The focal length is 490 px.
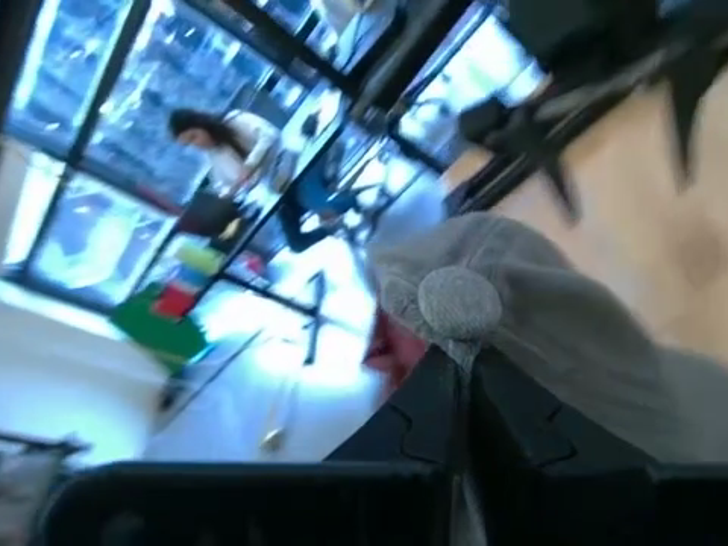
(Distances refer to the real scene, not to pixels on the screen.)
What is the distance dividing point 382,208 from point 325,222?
358mm

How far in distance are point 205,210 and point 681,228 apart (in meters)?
2.296

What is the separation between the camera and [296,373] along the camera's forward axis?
294.0 centimetres

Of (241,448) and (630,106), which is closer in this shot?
(630,106)

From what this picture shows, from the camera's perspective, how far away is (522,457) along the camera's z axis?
0.061 meters

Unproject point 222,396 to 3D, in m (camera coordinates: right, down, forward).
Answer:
(-1.045, 0.926, 3.792)

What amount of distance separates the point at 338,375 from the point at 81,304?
2978 mm

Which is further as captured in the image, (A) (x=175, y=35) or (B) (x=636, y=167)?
(A) (x=175, y=35)

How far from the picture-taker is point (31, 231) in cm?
399.1

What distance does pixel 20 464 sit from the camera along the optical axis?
8.679 feet

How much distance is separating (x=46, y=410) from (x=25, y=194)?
1.679 metres

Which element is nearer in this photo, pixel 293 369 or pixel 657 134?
pixel 657 134

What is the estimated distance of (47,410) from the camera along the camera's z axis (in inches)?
162.59

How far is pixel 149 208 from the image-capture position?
385.7 centimetres

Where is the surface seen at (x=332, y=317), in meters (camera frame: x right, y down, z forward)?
(-0.170, 0.260, 2.892)

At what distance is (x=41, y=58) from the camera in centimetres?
324.2

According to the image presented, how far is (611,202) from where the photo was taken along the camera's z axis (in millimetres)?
539
